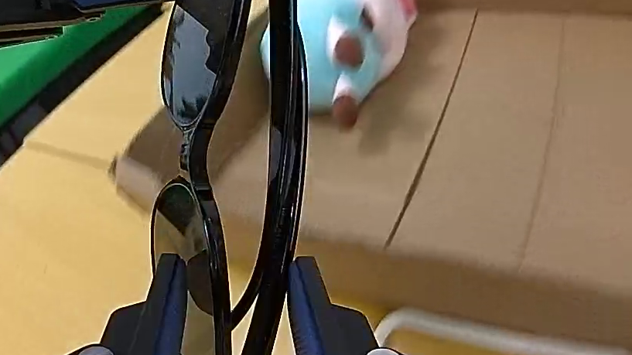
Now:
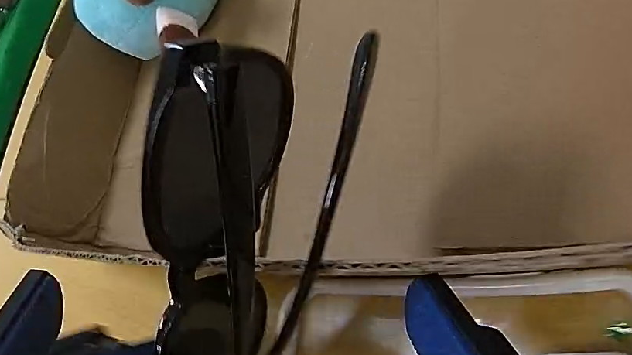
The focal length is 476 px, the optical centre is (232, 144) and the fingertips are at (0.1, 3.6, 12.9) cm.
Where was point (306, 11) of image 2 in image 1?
[444, 131]
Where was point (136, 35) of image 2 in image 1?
[321, 86]
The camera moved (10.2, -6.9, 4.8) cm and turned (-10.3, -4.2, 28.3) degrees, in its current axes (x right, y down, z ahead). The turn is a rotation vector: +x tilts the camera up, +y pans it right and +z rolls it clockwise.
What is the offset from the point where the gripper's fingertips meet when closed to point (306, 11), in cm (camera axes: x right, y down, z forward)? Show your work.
Same point in image 1: (444, 131)
Lens distortion: too large to triangulate
Estimated depth ≈ 25.8 cm
Right of the camera ≈ 4.2 cm
Down from the camera ≈ -7.5 cm
From the fingertips = (right, down, depth) − fingertips = (4.2, -7.5, 25.8) − (0.1, 3.6, 12.9) = (4.1, -11.1, 12.9) cm
Between the fingers? no
